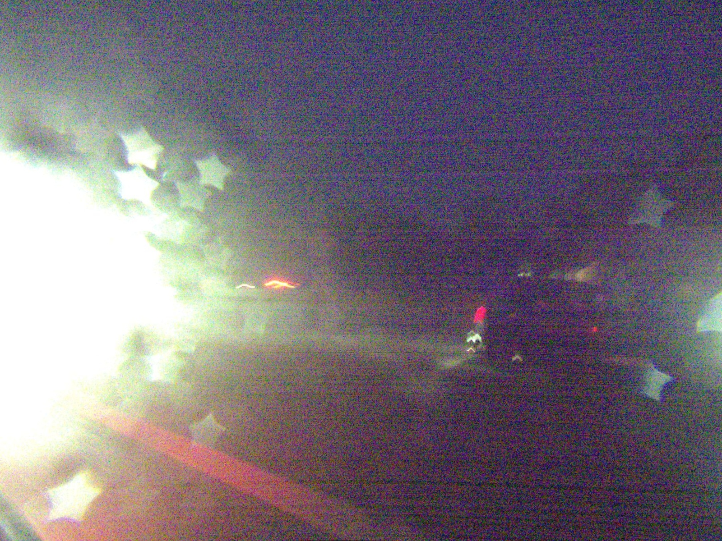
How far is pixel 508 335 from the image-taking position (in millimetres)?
6592

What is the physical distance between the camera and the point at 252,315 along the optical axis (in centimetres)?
1654

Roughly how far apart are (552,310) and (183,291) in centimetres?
2409

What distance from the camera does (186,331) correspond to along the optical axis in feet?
39.8

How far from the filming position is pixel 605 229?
46771mm

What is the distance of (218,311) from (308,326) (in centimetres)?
753

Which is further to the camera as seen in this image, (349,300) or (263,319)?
(349,300)

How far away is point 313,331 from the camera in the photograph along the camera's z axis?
11.6 meters

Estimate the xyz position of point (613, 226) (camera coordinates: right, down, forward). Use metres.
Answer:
(25.91, -4.46, 47.10)

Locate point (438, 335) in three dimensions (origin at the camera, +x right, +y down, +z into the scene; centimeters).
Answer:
(121, 100, 713)

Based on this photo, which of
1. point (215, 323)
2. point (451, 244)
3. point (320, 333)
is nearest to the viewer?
point (320, 333)

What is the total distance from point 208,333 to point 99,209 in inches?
355

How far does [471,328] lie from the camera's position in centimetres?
690

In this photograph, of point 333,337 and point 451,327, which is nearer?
point 451,327

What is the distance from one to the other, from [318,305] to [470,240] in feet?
108

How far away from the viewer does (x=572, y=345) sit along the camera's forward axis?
6021 mm

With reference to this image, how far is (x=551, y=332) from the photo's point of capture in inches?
244

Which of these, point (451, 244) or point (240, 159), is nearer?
point (240, 159)

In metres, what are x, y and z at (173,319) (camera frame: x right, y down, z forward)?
(-6.48, 1.64, 15.36)

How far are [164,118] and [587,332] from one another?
601 cm

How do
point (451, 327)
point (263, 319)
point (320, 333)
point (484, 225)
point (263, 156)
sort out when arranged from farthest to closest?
point (484, 225)
point (263, 319)
point (320, 333)
point (451, 327)
point (263, 156)

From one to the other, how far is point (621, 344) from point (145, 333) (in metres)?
10.9

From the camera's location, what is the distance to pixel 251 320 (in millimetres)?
14662
